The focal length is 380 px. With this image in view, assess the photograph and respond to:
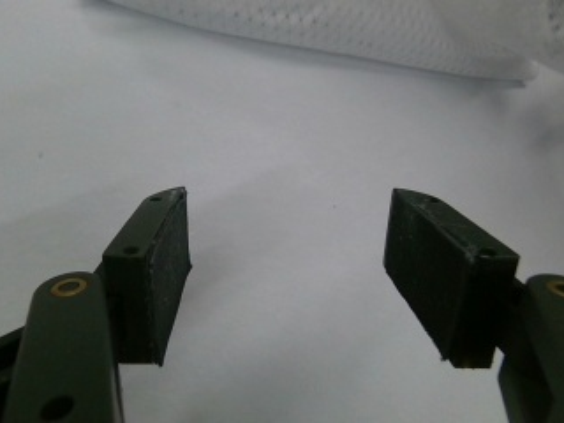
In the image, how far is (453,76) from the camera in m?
0.25

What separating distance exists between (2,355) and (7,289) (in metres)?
0.06

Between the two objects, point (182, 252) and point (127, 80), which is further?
point (127, 80)

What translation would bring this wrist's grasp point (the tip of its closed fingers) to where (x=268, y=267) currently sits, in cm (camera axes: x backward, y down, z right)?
(-3.5, 1.5, -0.6)

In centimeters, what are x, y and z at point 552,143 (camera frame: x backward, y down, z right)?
(-25.8, -4.3, 17.2)

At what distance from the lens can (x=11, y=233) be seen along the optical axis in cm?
11.7

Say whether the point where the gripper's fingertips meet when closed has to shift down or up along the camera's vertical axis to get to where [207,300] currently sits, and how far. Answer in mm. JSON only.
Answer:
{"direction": "down", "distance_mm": 25}

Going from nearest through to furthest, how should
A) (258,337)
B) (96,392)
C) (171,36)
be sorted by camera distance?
(96,392), (258,337), (171,36)

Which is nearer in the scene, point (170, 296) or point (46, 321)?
point (46, 321)

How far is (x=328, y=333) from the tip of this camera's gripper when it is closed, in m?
0.06

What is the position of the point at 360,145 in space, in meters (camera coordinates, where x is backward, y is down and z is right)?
(-0.193, -0.033, 0.038)

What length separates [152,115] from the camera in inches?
6.08

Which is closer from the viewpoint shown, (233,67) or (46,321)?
(46,321)

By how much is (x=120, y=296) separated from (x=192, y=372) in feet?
0.21

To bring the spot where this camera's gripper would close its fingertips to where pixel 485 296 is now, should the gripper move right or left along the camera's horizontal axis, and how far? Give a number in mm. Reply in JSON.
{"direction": "right", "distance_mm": 37}

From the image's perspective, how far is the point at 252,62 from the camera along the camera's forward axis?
0.618 ft

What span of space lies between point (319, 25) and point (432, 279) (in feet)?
0.53

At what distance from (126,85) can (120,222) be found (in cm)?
6.2

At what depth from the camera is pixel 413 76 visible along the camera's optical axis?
0.766ft

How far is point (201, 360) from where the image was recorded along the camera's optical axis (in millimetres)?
126

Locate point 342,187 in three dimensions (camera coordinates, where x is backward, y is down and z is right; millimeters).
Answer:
(-177, -11, 27)

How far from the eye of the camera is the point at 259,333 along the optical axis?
0.14 m

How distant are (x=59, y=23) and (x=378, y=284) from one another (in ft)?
0.58

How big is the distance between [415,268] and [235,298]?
0.07m

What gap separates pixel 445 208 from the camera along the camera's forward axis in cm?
9.3

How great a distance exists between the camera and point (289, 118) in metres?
0.18

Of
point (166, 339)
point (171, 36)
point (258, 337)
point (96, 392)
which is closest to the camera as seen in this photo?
point (96, 392)
